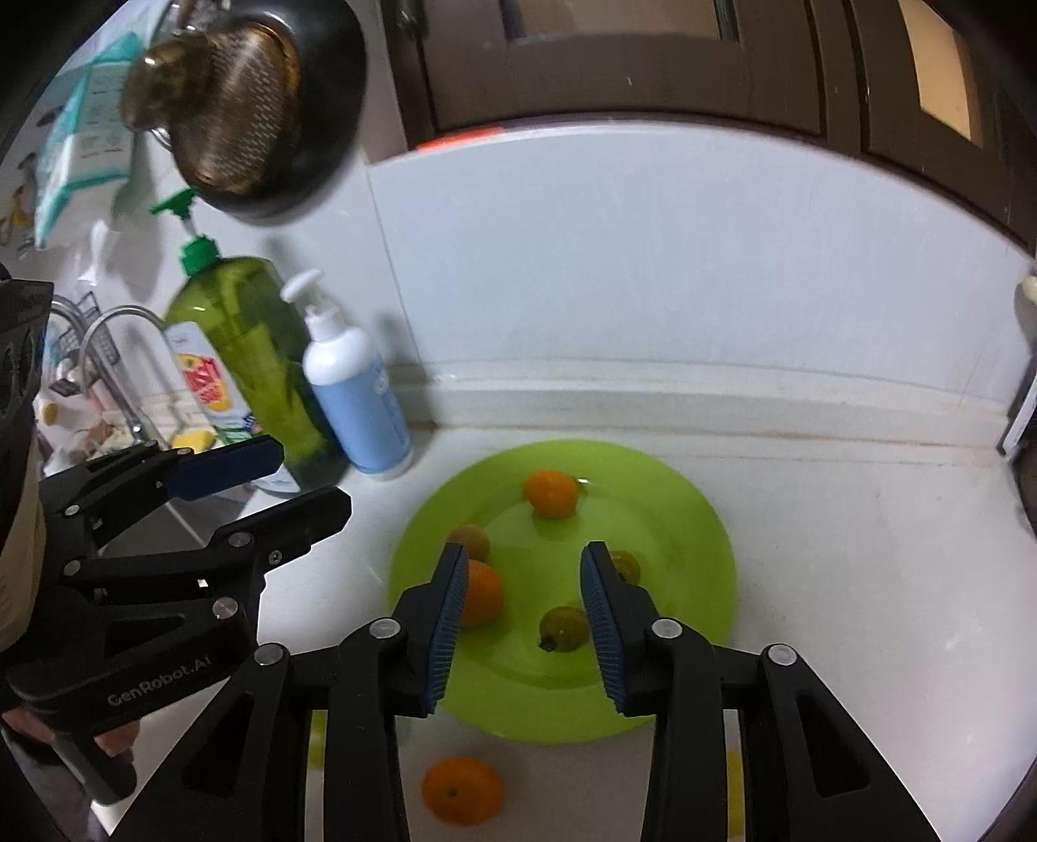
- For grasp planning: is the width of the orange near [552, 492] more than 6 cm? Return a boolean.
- False
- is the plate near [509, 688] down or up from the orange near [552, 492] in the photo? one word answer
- Down
